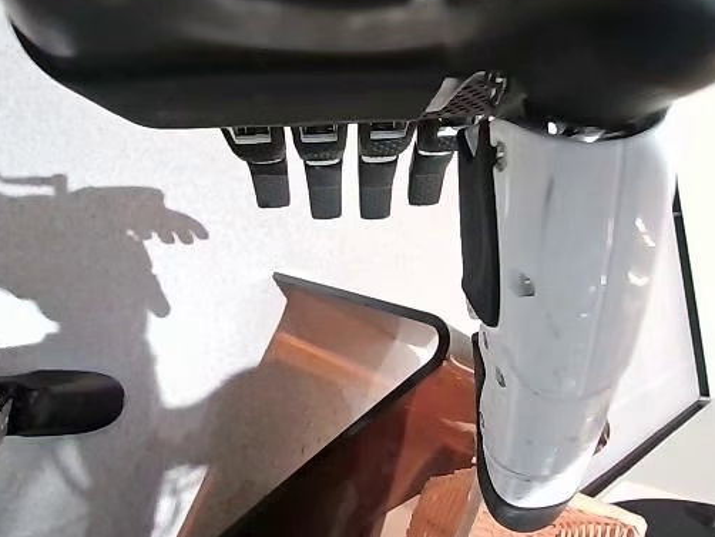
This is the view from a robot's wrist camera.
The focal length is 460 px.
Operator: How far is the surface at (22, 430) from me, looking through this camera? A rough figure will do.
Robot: 424 millimeters
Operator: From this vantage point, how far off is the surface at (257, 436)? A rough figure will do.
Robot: 600 millimeters
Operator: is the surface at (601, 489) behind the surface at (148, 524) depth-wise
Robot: yes
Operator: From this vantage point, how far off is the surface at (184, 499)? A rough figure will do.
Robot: 543 millimeters
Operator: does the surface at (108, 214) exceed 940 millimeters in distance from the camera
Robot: no
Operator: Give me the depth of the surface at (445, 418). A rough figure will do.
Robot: 396 millimeters
